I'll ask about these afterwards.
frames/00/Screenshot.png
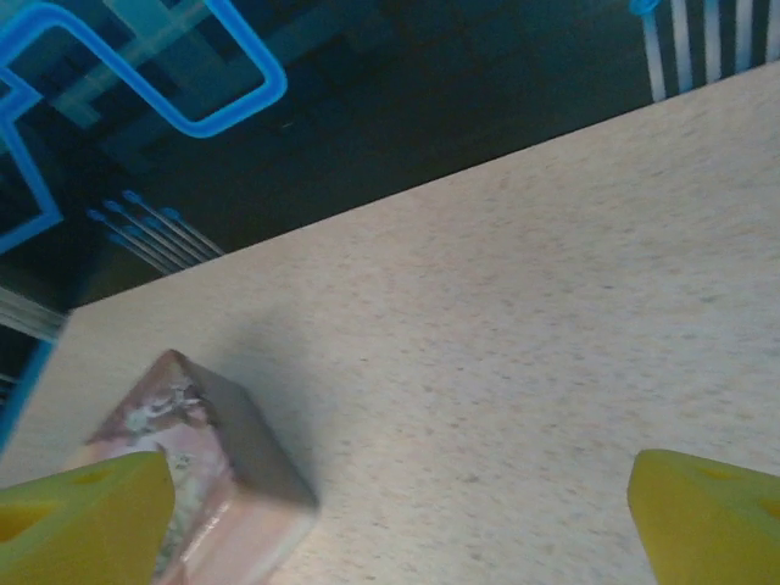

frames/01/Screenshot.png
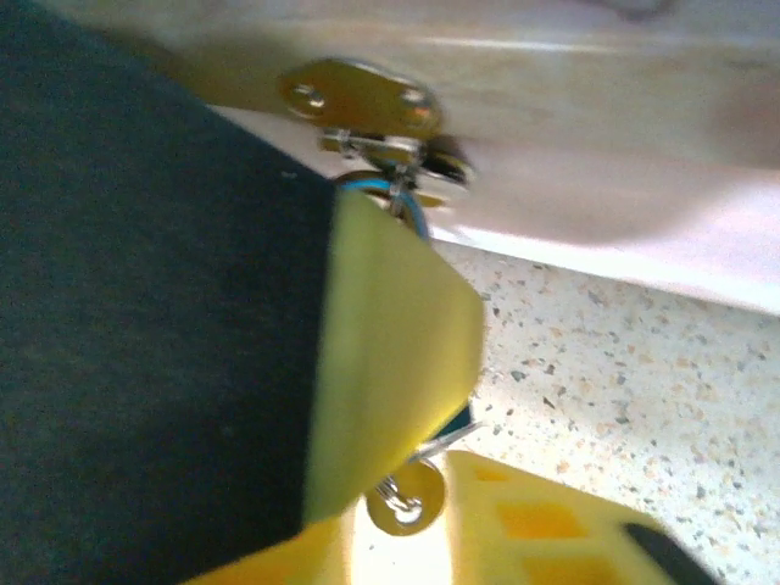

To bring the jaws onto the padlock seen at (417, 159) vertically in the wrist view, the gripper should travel 0.058 m up.
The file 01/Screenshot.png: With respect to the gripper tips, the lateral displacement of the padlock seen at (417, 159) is 0.003 m to the right.
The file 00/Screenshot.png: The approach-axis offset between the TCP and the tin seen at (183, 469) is 0.169 m.
